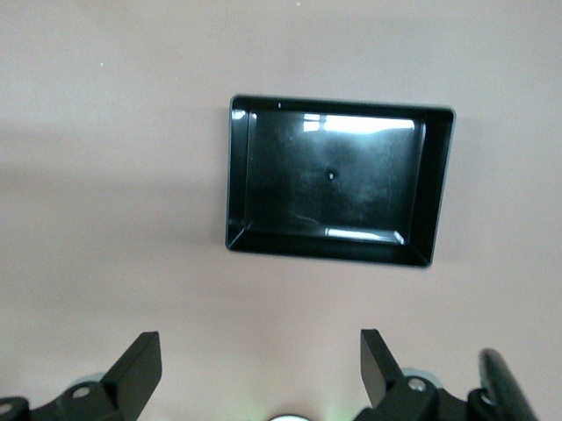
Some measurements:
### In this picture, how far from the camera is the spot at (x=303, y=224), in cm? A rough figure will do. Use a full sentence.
Along the camera's viewing axis, the spot at (x=303, y=224) is 63 cm out.

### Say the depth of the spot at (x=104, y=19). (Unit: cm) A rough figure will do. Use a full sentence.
The camera depth at the spot at (x=104, y=19) is 59 cm.

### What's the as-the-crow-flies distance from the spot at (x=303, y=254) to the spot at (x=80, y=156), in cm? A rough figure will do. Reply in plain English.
Straight-line distance, the spot at (x=303, y=254) to the spot at (x=80, y=156): 46 cm.

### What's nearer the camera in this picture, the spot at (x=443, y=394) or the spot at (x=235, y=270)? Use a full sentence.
Checking the spot at (x=443, y=394) against the spot at (x=235, y=270), the one with less depth is the spot at (x=443, y=394).

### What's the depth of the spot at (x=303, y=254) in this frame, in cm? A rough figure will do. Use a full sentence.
In camera coordinates, the spot at (x=303, y=254) has a depth of 58 cm.

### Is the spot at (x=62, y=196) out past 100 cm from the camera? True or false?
false

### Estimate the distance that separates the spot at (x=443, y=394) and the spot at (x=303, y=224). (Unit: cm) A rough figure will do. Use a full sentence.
The direct distance between the spot at (x=443, y=394) and the spot at (x=303, y=224) works out to 52 cm.

